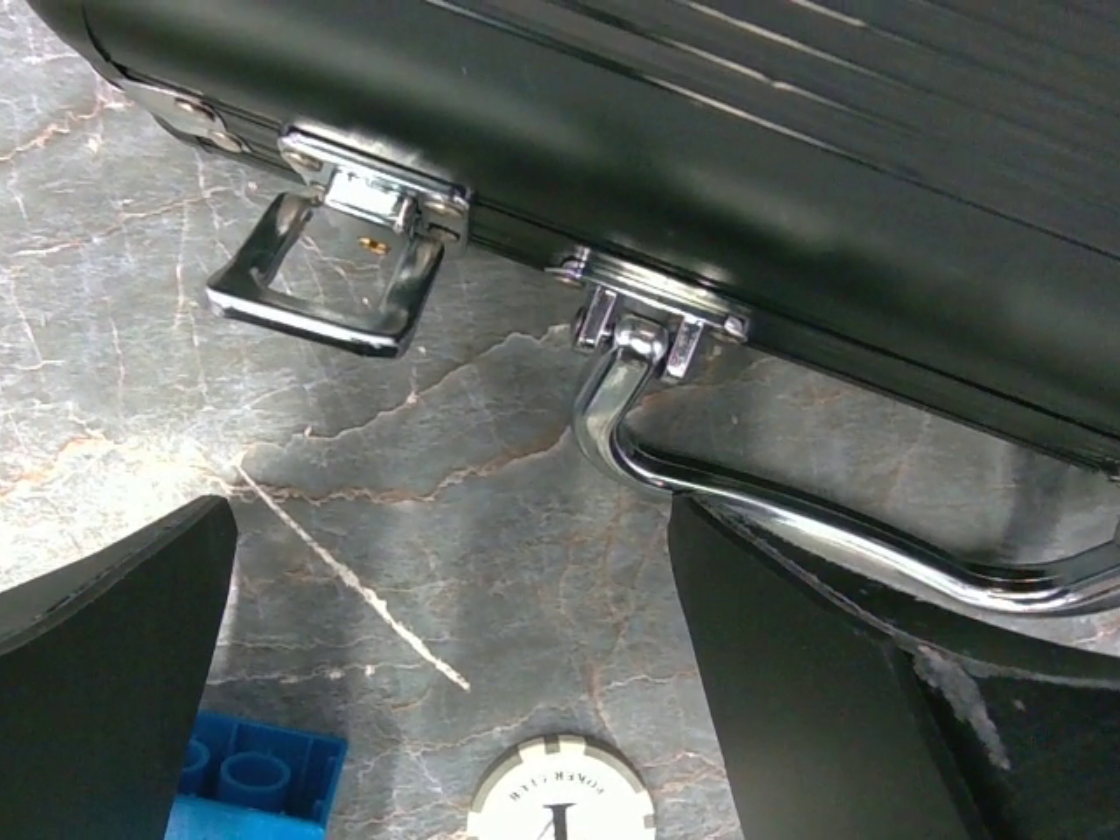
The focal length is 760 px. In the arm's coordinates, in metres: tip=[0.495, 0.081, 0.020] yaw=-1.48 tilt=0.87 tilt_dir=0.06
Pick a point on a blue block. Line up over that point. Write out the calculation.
Blue block: at (258, 779)
Going straight down, the gripper lands at: (451, 504)
Offset right in the image ≈ -0.034 m
Offset up in the image ≈ -0.043 m
Image right, in the arm's axes = (cos(yaw), sin(yaw)) = (cos(-1.48), sin(-1.48)) = (0.091, -0.996)
Image up, in the arm's axes = (-sin(yaw), cos(yaw)) = (0.996, 0.091)
Move = offset right · image right + offset up · image up = -0.034 · (0.091, -0.996) + (-0.043) · (0.996, 0.091) = (-0.046, 0.030) m
Target = tip + move = (0.495, 0.081) + (-0.046, 0.030) = (0.449, 0.111) m
Length of the move = √((-0.046)² + 0.030²) = 0.055 m
Lined up before the move (within 0.02 m)? 0.055 ≥ 0.02, so no
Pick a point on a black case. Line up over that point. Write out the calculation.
Black case: at (912, 167)
Going straight down, the gripper lands at: (451, 504)
Offset right in the image ≈ 0.055 m
Offset up in the image ≈ 0.048 m
Image right, in the arm's axes = (cos(yaw), sin(yaw)) = (cos(-1.48), sin(-1.48)) = (0.091, -0.996)
Image up, in the arm's axes = (-sin(yaw), cos(yaw)) = (0.996, 0.091)
Move = offset right · image right + offset up · image up = 0.055 · (0.091, -0.996) + 0.048 · (0.996, 0.091) = (0.053, -0.050) m
Target = tip + move = (0.495, 0.081) + (0.053, -0.050) = (0.548, 0.031) m
Length of the move = √(0.053² + (-0.050)²) = 0.073 m
Lined up before the move (within 0.02 m)? 0.073 ≥ 0.02, so no
